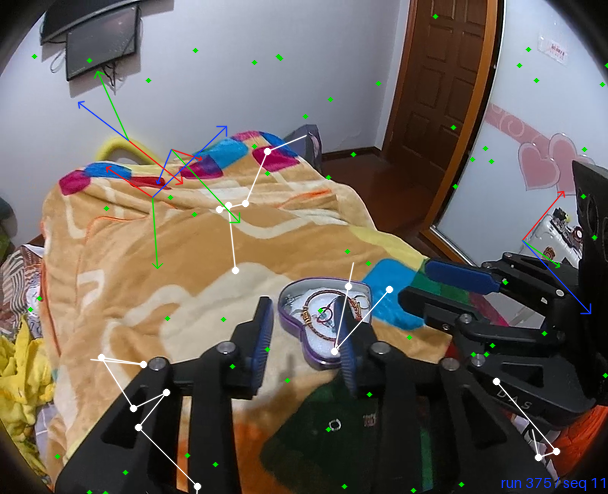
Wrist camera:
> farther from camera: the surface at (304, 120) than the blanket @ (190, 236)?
yes
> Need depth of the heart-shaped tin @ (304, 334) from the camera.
0.206 m
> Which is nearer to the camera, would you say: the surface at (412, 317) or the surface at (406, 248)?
the surface at (412, 317)
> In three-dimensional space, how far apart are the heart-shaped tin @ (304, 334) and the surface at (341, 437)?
0.107 m
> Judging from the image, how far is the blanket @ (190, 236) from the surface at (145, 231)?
0.088 m
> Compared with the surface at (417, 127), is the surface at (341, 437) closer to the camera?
yes
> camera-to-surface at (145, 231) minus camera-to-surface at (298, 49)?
-0.774 m
